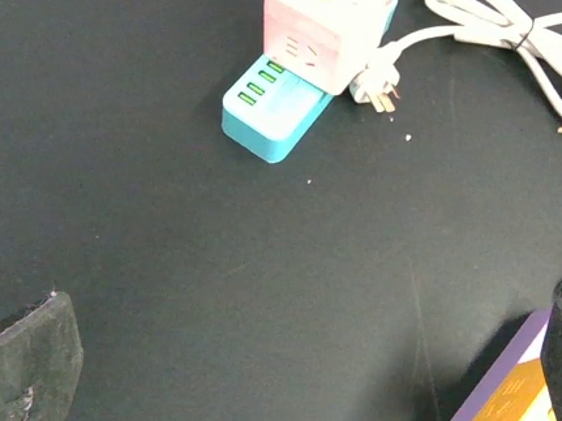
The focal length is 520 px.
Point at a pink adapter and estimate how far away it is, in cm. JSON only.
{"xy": [329, 3], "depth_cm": 27.6}
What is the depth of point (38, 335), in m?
0.08
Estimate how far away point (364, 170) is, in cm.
34.5
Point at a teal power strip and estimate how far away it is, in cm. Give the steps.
Pixel: (271, 106)
Edge pixels: (240, 144), (295, 75)
Apparent size = √((295 − 240)² + (144 − 75)²) = 88 px
Actual size ≈ 5.6 cm
Distance = focal length × actual size ÷ apparent size = 520 × 5.6 ÷ 88 = 33.1 cm
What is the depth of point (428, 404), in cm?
28.4
